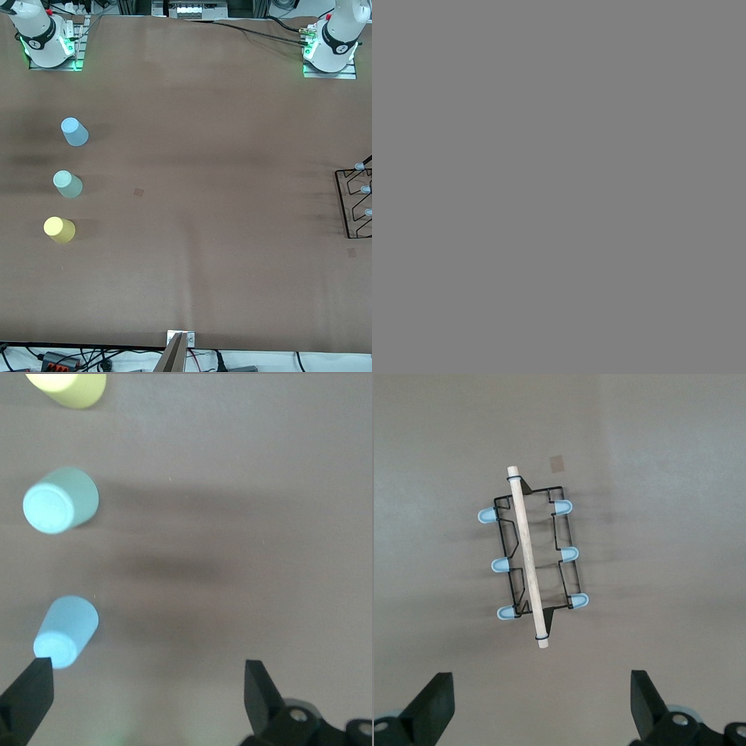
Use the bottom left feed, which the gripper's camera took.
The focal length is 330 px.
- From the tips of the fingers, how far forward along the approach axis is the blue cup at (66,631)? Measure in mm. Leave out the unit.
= 243
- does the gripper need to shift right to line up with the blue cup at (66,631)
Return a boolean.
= False
